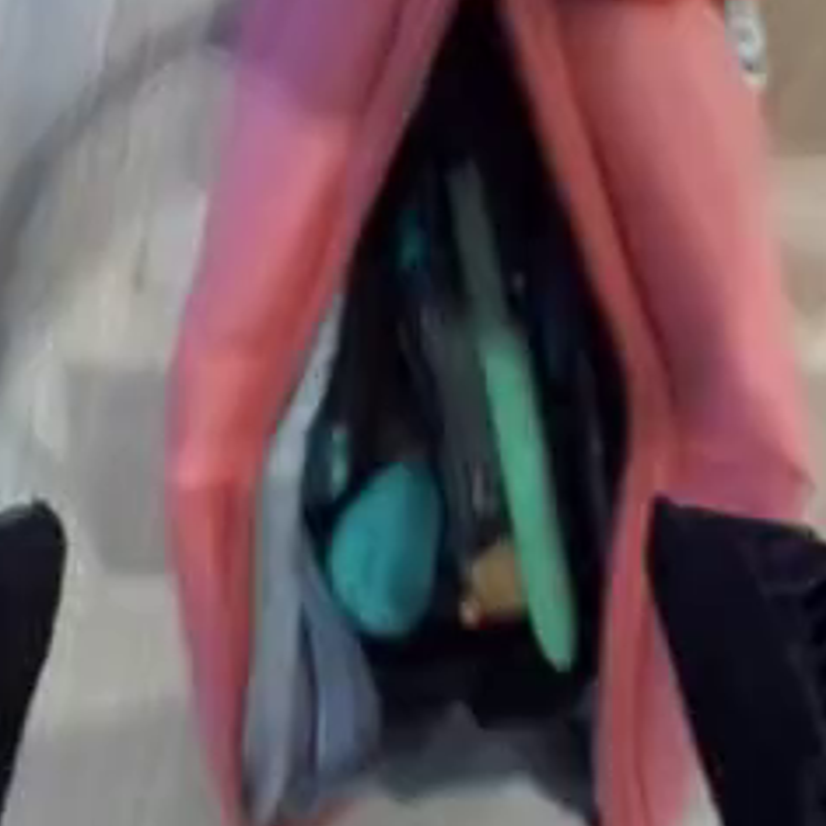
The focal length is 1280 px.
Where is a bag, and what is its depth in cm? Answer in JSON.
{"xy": [484, 341], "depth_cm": 24.9}
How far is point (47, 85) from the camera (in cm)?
27.6
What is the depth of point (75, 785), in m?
0.35
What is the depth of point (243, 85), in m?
0.22
